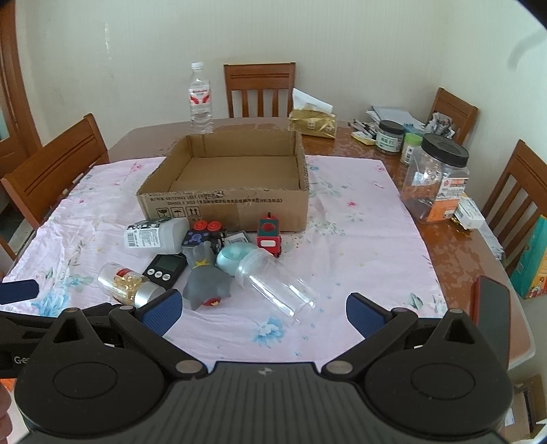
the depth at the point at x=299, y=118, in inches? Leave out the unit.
25.1
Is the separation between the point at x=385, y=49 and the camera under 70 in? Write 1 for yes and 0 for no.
1
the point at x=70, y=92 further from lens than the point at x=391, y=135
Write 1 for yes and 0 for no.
1
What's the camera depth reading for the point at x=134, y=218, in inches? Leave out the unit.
16.3
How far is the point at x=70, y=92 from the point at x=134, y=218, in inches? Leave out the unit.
65.0
